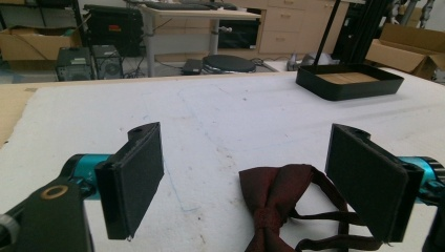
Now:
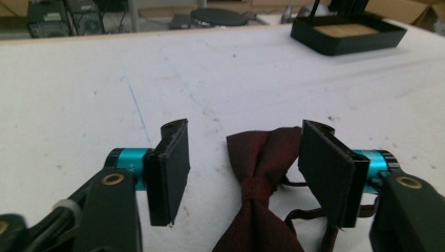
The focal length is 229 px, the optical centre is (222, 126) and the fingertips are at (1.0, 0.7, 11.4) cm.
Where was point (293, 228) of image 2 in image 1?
out of view
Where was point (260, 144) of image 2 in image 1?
[270, 179]
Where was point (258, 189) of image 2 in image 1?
[270, 218]
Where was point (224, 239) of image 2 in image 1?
out of view
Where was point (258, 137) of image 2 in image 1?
[268, 172]
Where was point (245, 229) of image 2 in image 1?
out of view
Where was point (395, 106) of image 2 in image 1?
[397, 148]
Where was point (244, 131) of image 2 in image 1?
[255, 167]
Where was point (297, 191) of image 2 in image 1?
[306, 225]
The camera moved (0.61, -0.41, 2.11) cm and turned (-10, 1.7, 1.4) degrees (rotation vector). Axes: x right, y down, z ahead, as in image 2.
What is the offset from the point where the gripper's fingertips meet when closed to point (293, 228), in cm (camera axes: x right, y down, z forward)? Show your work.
In image 1: out of view, so can't triangulate
Estimated depth ≈ 13.6 cm
Right of the camera = (x - centre x) * depth / focal length = (293 - 222) * 13.6 / 229 = 4.2 cm
Down from the camera = (y - centre y) * depth / focal length = (228 - 126) * 13.6 / 229 = 6.1 cm
Offset = (right, down, depth) - fingertips = (4.2, 6.1, 13.6) - (1.0, 0.7, 11.4) = (3.2, 5.4, 2.2) cm
If I closed now, would that point be between the fingertips? no
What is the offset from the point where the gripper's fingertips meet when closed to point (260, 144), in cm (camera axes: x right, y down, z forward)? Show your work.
In image 1: (270, 179)
Lens distortion: small
Without the rotation = (270, 179) rotated by (10, -1.7, -1.4) degrees = (263, 137)
Disparity in y = 137 - 144 = -7 px, too small to triangulate
Estimated depth ≈ 17.2 cm
Right of the camera = (x - centre x) * depth / focal length = (260 - 222) * 17.2 / 229 = 2.9 cm
Down from the camera = (y - centre y) * depth / focal length = (144 - 126) * 17.2 / 229 = 1.4 cm
Offset = (right, down, depth) - fingertips = (2.9, 1.4, 17.2) - (1.0, 0.7, 11.4) = (1.9, 0.7, 5.8) cm
If I closed now, would that point be between the fingertips? no
